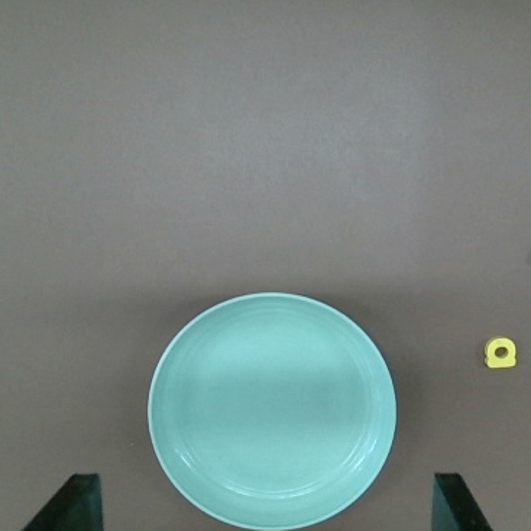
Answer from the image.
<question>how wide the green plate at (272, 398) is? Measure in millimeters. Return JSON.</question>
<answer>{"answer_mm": 196}</answer>
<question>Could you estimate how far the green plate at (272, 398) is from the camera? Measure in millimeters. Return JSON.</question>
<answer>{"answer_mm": 466}</answer>
